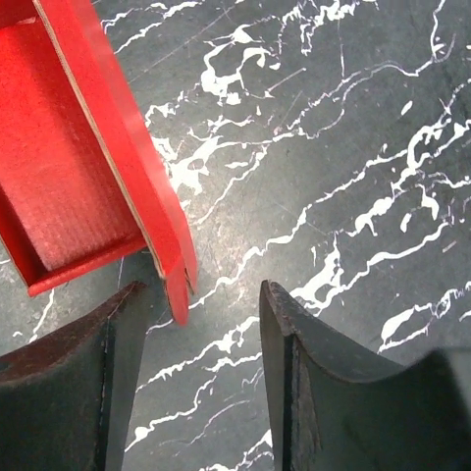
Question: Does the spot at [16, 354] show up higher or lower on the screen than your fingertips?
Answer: lower

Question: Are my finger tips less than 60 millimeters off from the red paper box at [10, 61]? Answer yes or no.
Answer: no

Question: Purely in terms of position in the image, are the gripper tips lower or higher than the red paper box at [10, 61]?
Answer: lower

